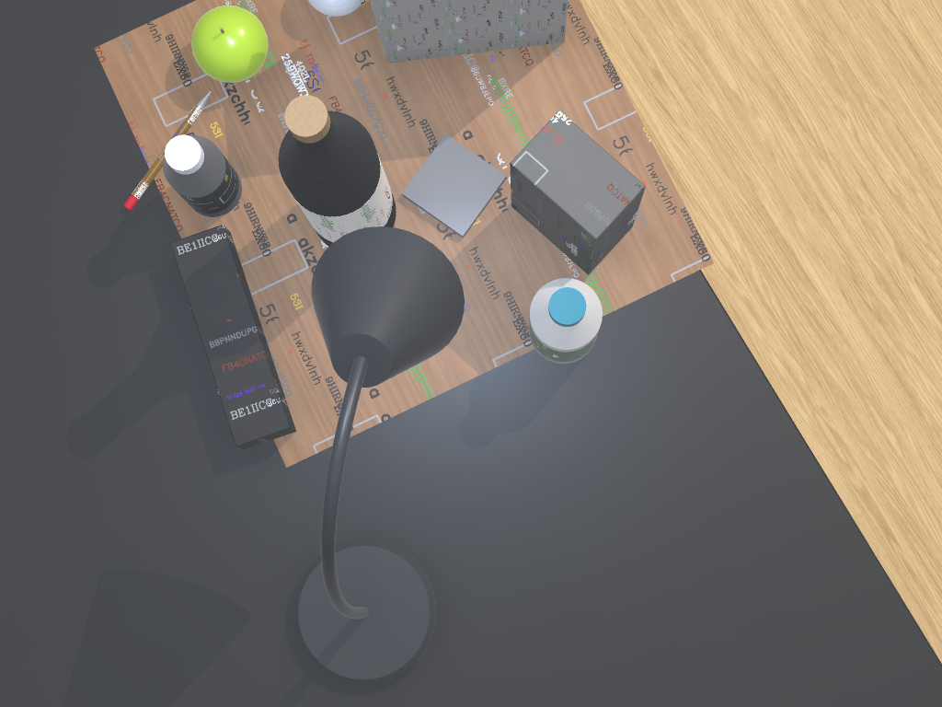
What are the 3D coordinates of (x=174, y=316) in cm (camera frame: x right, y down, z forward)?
(-26.4, -3.3, 135.8)

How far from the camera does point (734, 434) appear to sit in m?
1.33

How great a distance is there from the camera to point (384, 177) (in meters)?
1.26

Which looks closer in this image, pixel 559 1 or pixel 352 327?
pixel 352 327

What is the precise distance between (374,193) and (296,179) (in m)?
0.08

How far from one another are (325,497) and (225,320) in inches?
15.63

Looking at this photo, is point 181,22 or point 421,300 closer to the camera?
point 421,300

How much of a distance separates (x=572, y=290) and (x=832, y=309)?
98.2 cm

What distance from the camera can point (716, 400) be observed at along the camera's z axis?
133.1 cm

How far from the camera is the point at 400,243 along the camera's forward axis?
1028 millimetres

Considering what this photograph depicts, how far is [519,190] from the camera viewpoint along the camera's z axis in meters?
1.27

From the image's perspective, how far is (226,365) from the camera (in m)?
1.31

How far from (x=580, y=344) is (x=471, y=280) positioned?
0.15m

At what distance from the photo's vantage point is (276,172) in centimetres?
137.2

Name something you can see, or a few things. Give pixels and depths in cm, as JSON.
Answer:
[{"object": "pen", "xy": [158, 161], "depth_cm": 136.9}, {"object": "box", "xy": [233, 337], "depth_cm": 131.6}]

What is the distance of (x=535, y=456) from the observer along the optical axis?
1.33 metres

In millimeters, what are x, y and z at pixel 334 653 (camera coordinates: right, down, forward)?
(-116, 254, 1296)
